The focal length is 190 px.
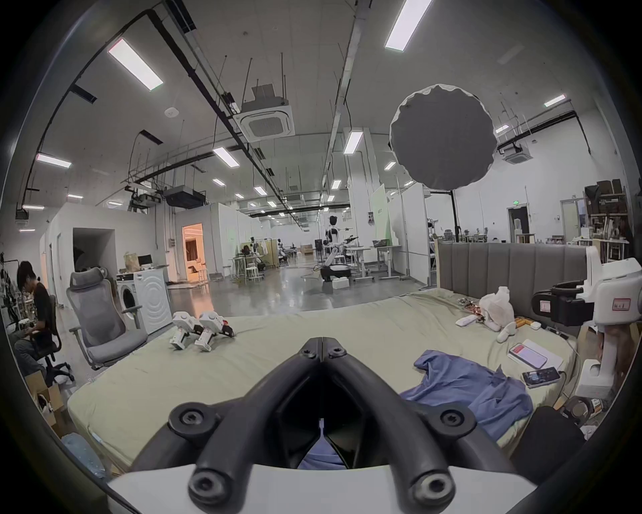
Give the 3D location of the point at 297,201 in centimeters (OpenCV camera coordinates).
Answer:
(-110.0, -256.4, 848.7)

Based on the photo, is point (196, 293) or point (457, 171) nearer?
point (457, 171)

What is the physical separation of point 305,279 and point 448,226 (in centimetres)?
855.4

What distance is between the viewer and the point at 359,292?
10.947ft

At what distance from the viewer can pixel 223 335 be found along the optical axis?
0.911 m

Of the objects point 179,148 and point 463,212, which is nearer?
point 179,148

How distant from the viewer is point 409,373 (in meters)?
0.493

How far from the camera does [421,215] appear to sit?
110.67 inches

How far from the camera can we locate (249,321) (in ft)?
3.684

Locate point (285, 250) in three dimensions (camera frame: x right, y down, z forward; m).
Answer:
(-1.525, -0.295, 7.971)

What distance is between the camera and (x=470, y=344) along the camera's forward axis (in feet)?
1.760

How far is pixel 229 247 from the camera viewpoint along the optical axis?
720.2 centimetres

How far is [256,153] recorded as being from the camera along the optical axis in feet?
22.740

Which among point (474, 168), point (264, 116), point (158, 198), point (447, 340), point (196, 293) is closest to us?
point (447, 340)

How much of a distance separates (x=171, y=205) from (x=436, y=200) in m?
12.932

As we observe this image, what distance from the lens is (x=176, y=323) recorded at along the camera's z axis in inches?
30.84

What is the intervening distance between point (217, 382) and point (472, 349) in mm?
935

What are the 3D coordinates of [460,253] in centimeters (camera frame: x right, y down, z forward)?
(91.2, -2.6, 102.6)

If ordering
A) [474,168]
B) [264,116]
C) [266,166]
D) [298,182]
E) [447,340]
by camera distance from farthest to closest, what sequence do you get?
[298,182], [266,166], [264,116], [474,168], [447,340]

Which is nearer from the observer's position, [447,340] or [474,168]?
[447,340]

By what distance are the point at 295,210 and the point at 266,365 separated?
7.774 meters

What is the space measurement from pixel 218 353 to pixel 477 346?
43.08 inches

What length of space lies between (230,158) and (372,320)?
16.492ft
